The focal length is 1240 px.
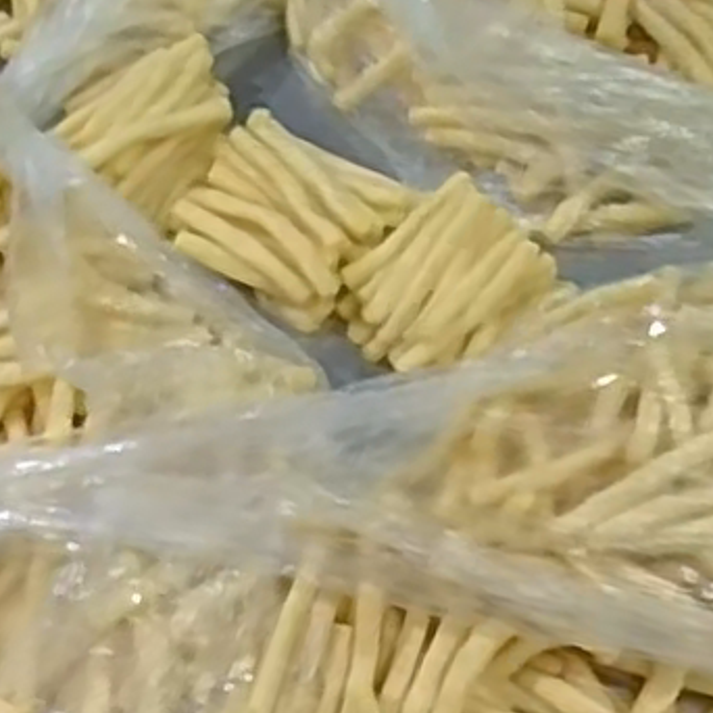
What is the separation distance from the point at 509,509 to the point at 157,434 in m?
0.176

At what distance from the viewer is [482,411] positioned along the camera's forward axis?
0.640m

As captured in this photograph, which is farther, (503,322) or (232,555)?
(503,322)

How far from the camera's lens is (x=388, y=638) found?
2.010ft

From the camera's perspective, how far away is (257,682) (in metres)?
0.591

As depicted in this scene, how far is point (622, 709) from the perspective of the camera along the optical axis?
612 millimetres

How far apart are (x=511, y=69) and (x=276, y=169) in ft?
0.471

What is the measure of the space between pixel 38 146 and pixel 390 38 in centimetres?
22.5

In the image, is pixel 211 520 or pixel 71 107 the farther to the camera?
pixel 71 107

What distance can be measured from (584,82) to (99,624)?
0.384 m

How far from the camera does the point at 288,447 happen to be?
620mm

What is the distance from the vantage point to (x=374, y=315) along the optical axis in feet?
2.255

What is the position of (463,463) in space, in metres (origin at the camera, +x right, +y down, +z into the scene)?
(0.055, 0.055, 0.640)

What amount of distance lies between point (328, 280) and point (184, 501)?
15.6cm

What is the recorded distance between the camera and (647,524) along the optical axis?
1.951 feet

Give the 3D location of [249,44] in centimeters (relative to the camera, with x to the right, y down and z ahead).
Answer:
(-7.0, -20.2, 79.8)

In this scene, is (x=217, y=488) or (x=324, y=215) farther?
(x=324, y=215)

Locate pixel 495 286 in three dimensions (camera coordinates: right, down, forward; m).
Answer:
(0.074, -0.038, 0.670)

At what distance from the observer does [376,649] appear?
23.81 inches

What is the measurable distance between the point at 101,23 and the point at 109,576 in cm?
33.5

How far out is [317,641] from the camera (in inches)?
23.63
